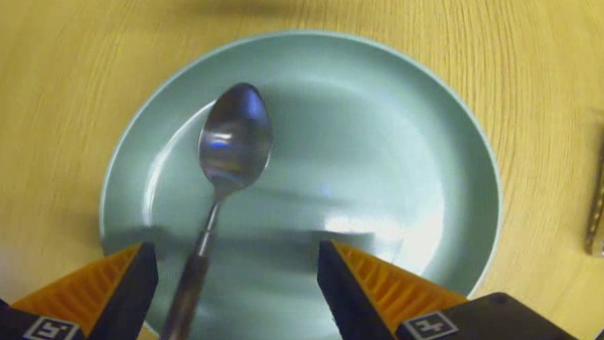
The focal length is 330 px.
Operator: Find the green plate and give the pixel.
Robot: (392,152)
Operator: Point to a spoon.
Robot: (232,152)
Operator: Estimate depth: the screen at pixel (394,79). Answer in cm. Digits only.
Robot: screen not visible
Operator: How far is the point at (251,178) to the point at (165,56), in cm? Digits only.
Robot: 10.9
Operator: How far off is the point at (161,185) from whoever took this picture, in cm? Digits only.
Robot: 17.4
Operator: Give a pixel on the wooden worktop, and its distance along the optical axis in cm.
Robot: (70,30), 19.2 cm
